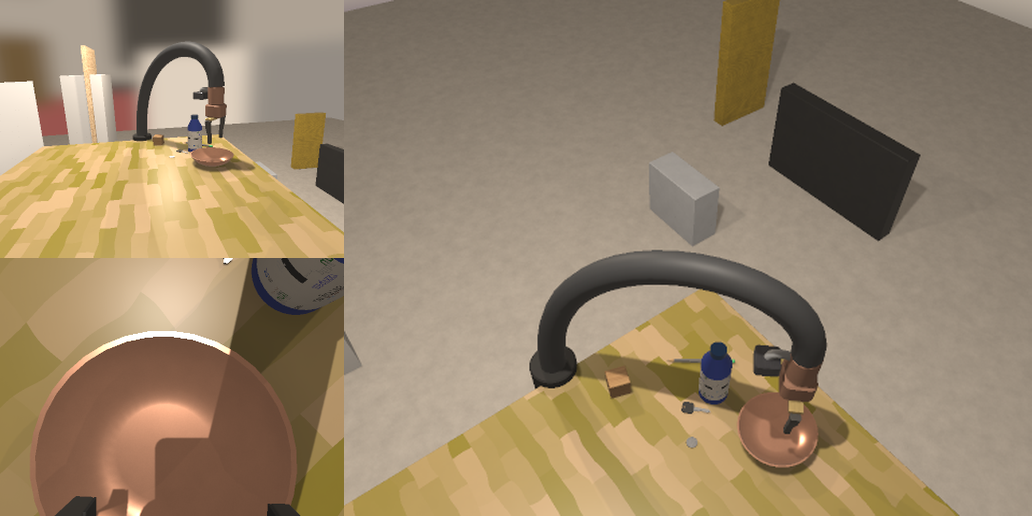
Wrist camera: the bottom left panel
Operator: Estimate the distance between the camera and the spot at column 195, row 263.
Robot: The spot at column 195, row 263 sits about 8.2 inches away.
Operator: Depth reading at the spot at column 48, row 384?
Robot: Its depth is about 8.3 inches.
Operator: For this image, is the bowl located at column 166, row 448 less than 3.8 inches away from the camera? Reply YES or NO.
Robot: NO
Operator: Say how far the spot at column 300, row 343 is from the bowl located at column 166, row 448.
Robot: It comes to 4.2 inches.
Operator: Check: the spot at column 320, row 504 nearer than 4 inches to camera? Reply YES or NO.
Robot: NO
